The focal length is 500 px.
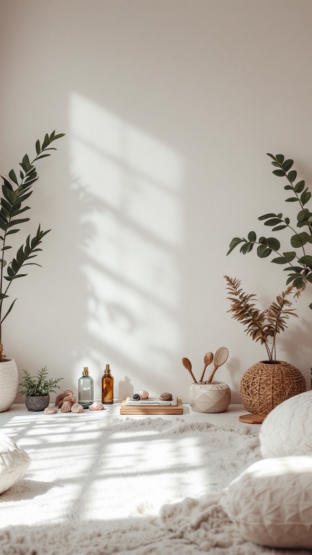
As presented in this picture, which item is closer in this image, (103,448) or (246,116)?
(103,448)

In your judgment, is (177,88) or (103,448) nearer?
(103,448)

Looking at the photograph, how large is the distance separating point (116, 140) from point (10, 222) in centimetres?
74

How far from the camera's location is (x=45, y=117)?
2793 millimetres

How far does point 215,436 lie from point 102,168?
5.07 feet

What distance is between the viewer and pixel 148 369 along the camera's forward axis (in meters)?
2.74

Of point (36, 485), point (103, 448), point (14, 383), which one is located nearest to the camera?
point (36, 485)

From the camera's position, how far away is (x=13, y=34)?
9.18ft

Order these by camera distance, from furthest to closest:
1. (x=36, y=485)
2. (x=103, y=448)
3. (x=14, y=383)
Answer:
(x=14, y=383)
(x=103, y=448)
(x=36, y=485)

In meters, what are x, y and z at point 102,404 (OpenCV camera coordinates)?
(-0.28, 0.66, 2.62)

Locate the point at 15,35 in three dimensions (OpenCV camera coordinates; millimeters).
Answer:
(-783, -1353, 2797)

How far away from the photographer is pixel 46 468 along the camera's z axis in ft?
5.60

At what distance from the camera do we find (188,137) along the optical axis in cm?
275

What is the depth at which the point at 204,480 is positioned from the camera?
1.56 metres

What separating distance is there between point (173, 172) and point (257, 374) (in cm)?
117

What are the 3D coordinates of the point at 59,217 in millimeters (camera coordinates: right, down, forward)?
(-534, -335, 2777)

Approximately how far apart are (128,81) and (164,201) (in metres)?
0.71

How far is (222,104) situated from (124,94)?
0.54 m

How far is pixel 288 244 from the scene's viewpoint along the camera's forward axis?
2.73m

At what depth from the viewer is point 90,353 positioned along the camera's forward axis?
2.75 meters

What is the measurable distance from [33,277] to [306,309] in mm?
1508

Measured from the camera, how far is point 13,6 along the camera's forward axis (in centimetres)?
280
